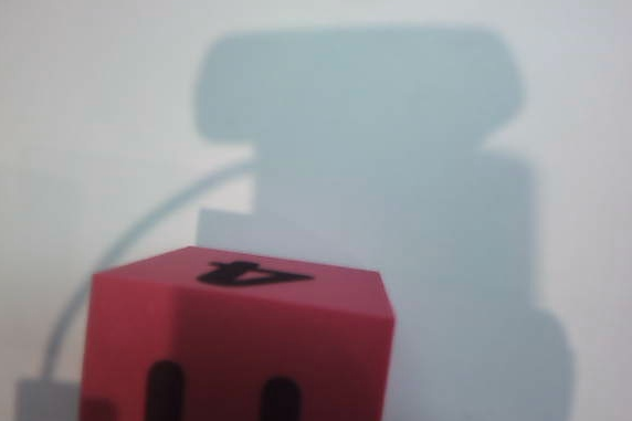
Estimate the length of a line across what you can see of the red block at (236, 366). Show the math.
Physical span: about 4.9 cm
Endpoints: (84, 366), (387, 366)
Span in pixels = 387 - 84 = 303 px
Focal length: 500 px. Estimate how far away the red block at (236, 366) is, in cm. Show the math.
Depth = focal length * physical span / span in pixels = 500 * 4.9 / 303 = 8.1 cm
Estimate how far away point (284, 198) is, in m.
0.135
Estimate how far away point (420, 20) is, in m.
0.128
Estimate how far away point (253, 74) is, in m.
0.136
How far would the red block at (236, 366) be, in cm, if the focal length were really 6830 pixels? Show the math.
Depth = focal length * physical span / span in pixels = 6830 * 4.9 / 303 = 110.5 cm
